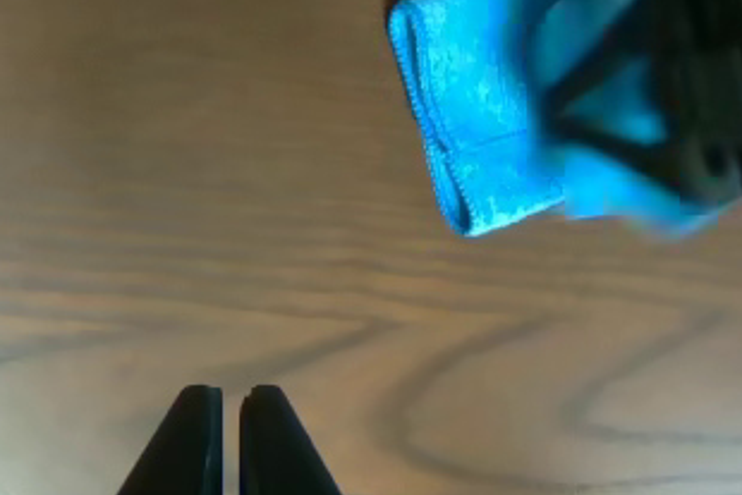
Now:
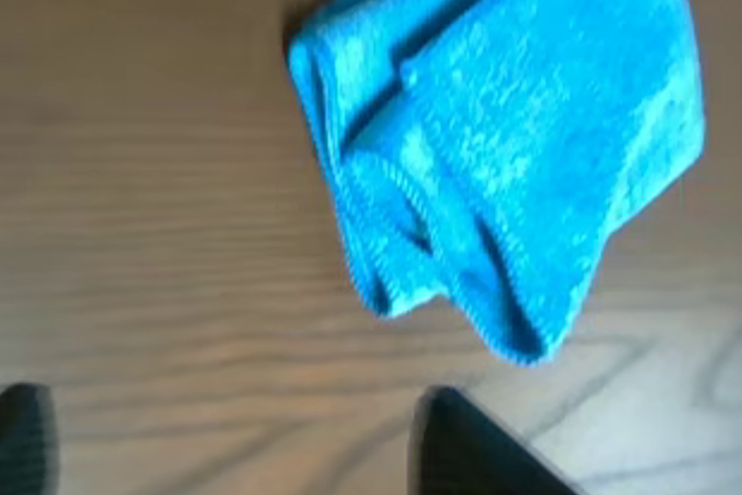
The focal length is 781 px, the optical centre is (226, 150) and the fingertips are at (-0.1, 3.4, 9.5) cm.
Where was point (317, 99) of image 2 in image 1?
[412, 57]
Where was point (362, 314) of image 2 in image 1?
[447, 238]
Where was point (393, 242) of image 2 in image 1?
[483, 168]
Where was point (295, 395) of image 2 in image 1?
[390, 300]
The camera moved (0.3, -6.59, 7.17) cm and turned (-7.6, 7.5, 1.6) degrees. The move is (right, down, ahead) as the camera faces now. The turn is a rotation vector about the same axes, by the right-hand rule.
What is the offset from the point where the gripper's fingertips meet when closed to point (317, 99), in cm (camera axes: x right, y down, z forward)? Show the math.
Same point in image 1: (412, 57)
Lens distortion: small
Corrected for the turn = (412, 57) rotated by (7.6, -7.5, -1.6) degrees = (306, -51)
Parallax in y = -51 - 99 = -150 px
Pixels from centre = -51 - 150 = -201 px
Depth = (focal length × move down - pixels from centre × move ahead) / parallax = (781 × (-6.59) - (-201) × 7.17) / (-150) = (-5146.79 - (-1441.17)) / (-150) = -3705.62 / (-150) = 24.7 cm
Right of the camera = (x - centre x) × depth / focal length = (317 - 226) × 24.7 / 781 = 2.9 cm
Down from the camera = (y - centre y) × depth / focal length = (99 - 150) × 24.7 / 781 = -1.6 cm
Offset = (right, down, depth) - fingertips = (2.9, -1.6, 24.7) - (-0.1, 3.4, 9.5) = (3.0, -5.0, 15.2) cm
Between the fingers? no
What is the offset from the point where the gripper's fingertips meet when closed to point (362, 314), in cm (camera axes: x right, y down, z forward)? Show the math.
Same point in image 1: (447, 238)
Lens distortion: small
Corrected for the turn = (447, 238) rotated by (7.6, -7.5, -1.6) degrees = (340, 128)
Parallax in y = 128 - 314 = -186 px
Pixels from centre = 128 - 150 = -22 px
Depth = (focal length × move down - pixels from centre × move ahead) / parallax = (781 × (-6.59) - (-22) × 7.17) / (-186) = (-5146.79 - (-157.74)) / (-186) = -4989.05 / (-186) = 26.8 cm
Right of the camera = (x - centre x) × depth / focal length = (362 - 226) × 26.8 / 781 = 4.7 cm
Down from the camera = (y - centre y) × depth / focal length = (314 - 150) × 26.8 / 781 = 5.6 cm
Offset = (right, down, depth) - fingertips = (4.7, 5.6, 26.8) - (-0.1, 3.4, 9.5) = (4.8, 2.2, 17.3) cm
Between the fingers? no
